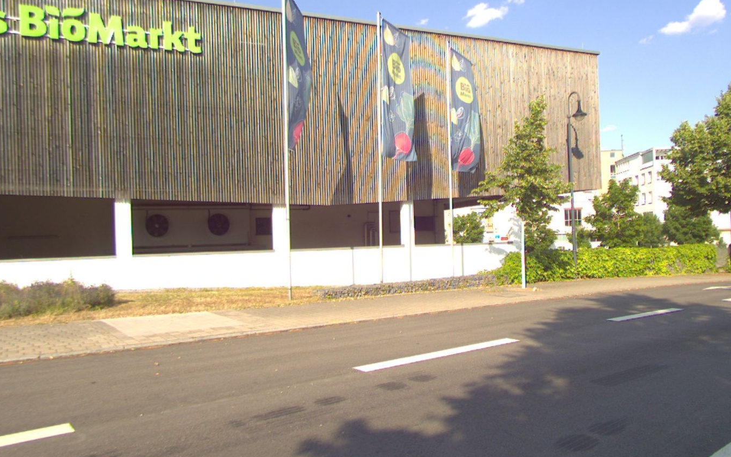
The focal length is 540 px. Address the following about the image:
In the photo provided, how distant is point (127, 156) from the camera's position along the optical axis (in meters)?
15.7

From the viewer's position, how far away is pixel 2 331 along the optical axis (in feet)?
28.3

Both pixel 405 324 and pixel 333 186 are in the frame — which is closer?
pixel 405 324

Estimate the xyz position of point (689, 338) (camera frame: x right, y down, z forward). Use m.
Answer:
(4.81, 1.58, 7.82)

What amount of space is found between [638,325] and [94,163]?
14266mm

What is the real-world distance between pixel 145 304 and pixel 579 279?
14439mm

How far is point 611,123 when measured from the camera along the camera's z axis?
22.2m

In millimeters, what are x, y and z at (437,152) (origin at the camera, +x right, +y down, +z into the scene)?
(2586, -2630, 19147)

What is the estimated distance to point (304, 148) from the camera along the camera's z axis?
1755cm

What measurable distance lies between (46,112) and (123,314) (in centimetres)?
762

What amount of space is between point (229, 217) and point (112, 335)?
14079 millimetres

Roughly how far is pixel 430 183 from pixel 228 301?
29.2ft

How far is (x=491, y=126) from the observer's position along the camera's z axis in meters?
19.9

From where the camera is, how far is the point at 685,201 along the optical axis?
24610 millimetres

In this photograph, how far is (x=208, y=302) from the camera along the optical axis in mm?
12606

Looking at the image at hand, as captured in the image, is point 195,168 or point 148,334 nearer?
point 148,334

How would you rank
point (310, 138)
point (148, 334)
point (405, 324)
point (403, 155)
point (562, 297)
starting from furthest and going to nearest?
point (310, 138) > point (403, 155) > point (562, 297) > point (405, 324) > point (148, 334)

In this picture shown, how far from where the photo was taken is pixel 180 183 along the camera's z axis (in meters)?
16.2

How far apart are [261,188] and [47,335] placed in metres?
9.25

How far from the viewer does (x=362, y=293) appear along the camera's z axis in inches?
547

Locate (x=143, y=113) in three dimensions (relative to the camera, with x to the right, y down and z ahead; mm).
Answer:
(-6463, -3233, 15877)

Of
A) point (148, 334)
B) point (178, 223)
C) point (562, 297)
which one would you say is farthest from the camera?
point (178, 223)
